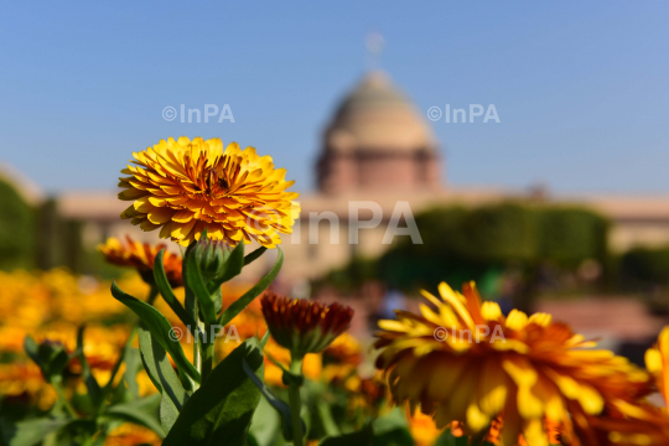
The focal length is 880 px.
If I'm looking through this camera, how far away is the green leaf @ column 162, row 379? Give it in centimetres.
about 31.7 cm
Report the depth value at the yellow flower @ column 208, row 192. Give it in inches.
about 12.6 in
